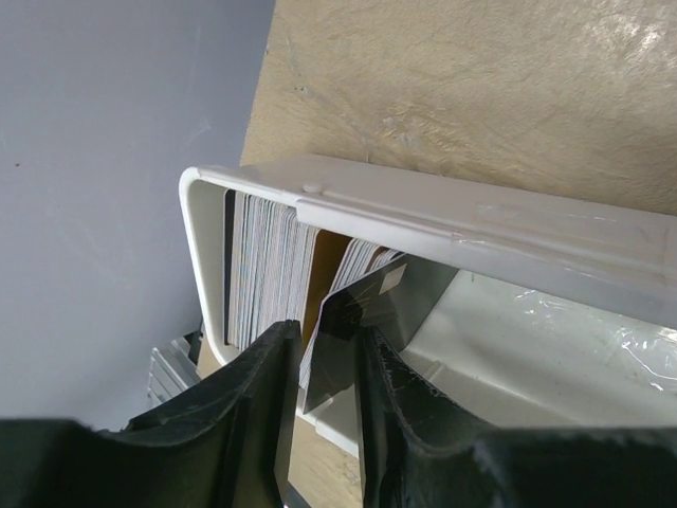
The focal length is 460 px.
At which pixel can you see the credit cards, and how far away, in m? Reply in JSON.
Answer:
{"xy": [266, 264], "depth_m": 0.170}

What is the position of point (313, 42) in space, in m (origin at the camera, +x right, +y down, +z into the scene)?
(-0.010, -0.089, 0.192)

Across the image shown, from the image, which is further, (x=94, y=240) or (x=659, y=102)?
(x=94, y=240)

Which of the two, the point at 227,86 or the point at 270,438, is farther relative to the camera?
the point at 227,86

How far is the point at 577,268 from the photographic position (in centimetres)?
8.8

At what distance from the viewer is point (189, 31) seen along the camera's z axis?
231mm

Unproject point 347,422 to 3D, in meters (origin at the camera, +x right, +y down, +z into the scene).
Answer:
(0.003, 0.064, 0.172)

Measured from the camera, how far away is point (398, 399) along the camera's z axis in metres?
0.083

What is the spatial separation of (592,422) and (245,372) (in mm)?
139

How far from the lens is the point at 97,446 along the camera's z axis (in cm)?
3.5

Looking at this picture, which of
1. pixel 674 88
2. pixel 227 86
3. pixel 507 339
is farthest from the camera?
pixel 227 86

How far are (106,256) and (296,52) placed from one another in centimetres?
19.1

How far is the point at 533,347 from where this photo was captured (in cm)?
17.1

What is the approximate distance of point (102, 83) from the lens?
0.723ft

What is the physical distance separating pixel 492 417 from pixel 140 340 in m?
0.321

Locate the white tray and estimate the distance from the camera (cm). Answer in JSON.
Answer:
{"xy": [488, 228], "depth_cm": 11.3}

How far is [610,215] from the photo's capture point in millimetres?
130

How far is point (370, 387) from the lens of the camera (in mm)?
92

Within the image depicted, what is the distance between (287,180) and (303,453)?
23.8 cm
